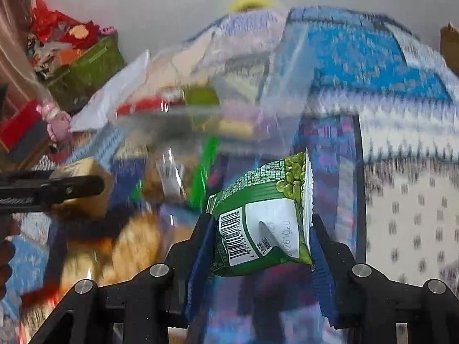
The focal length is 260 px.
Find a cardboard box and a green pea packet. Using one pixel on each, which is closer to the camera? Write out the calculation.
Cardboard box: at (458, 45), depth: about 81.5 cm
Green pea packet: at (263, 211), depth: about 10.5 cm
Comparison: 10.5 < 81.5
Closer to the camera: green pea packet
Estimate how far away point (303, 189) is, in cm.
10.8
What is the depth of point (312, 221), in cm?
10.2
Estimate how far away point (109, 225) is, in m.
0.25
